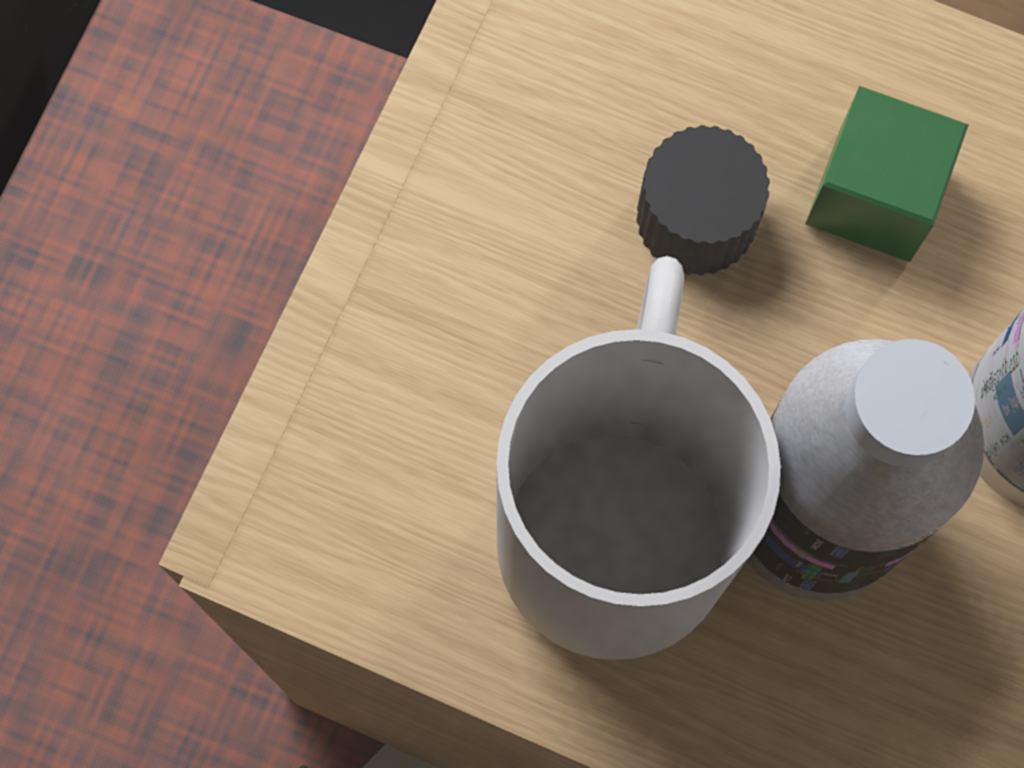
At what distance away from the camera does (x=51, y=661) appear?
3.091ft

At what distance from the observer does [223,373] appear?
985mm

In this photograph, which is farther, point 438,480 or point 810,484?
point 438,480

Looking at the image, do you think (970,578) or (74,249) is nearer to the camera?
(970,578)

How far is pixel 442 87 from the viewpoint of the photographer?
63.6 cm

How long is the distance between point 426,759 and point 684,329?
37.0 centimetres

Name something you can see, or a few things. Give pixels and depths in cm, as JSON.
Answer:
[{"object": "cap", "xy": [702, 199], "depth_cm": 59.3}, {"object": "mug", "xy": [632, 484], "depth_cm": 59.5}]

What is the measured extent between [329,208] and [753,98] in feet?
1.368

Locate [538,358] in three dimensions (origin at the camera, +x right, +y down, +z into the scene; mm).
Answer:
(9, -8, 610)

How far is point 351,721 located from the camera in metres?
0.875

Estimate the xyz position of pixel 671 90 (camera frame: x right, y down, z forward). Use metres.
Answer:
(0.055, -0.102, 0.637)

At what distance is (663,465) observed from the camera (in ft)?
1.958

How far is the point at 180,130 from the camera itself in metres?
1.023

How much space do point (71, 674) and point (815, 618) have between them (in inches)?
19.03

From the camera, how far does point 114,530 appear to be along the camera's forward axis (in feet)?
3.153

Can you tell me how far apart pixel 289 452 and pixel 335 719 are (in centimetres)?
34.7

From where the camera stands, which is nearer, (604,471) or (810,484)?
(810,484)

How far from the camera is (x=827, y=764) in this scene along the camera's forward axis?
0.575 meters
